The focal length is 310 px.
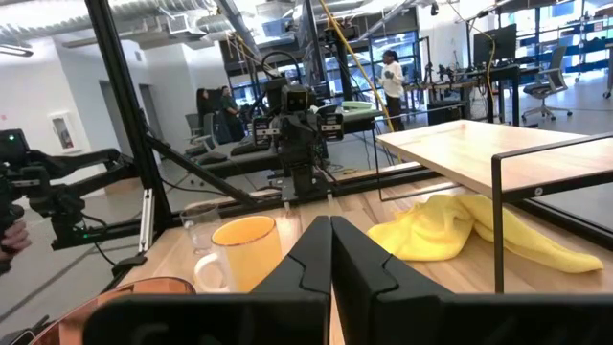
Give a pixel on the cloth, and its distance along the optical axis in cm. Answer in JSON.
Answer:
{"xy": [460, 230], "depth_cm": 45.8}

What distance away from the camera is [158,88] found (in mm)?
4786

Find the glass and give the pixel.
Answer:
(199, 225)

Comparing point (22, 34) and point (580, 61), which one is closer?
point (22, 34)

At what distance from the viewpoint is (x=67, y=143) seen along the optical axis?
4264mm

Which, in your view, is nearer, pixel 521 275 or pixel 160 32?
pixel 521 275

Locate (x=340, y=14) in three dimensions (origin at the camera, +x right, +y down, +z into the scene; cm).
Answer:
(51.9, -226.0, 440.8)

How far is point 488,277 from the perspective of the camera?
0.390m

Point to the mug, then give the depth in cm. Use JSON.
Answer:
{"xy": [243, 251], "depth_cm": 37.5}

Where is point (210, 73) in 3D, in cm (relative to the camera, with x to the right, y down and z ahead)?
(-144.3, -155.3, 479.5)

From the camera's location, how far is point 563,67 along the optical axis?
13.317ft

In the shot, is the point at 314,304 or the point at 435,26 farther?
the point at 435,26

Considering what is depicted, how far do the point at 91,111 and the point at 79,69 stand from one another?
1.931 feet

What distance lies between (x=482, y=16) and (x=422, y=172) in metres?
4.332

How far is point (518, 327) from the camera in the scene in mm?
37

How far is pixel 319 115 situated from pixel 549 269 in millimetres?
424

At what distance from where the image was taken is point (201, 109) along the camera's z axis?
15.148 ft

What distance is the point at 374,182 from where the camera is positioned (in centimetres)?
79.0

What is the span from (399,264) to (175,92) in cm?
530.2

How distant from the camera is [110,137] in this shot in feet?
15.491
